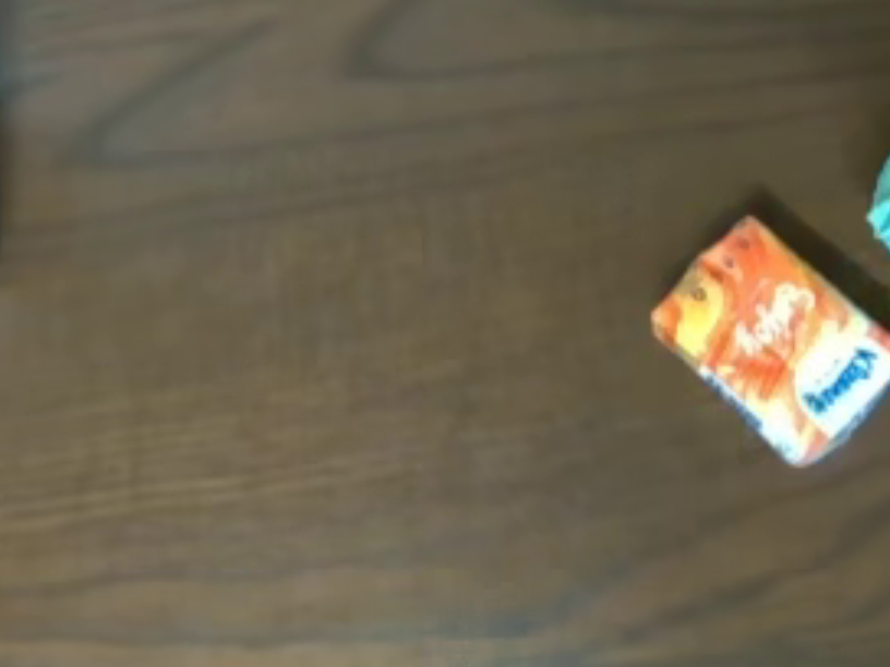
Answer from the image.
the orange snack packet tip-to-tip length: 7.5 cm
the orange snack packet grip opening: 5.1 cm
the orange snack packet z distance from camera: 36.2 cm
